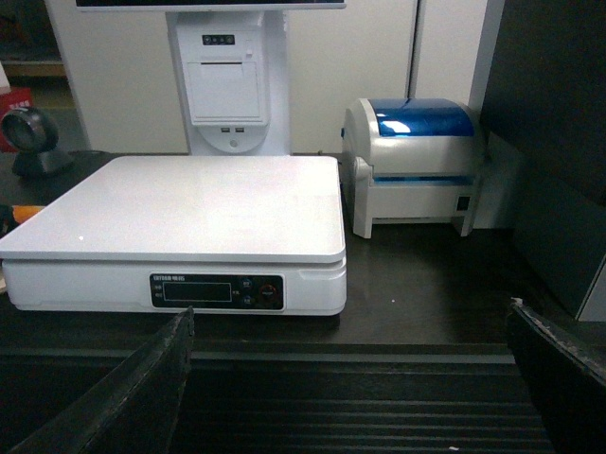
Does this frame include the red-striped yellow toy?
nope
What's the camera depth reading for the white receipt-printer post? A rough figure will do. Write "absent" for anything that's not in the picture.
59 cm
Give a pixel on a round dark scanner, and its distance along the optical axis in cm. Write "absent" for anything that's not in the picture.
(29, 143), 75 cm
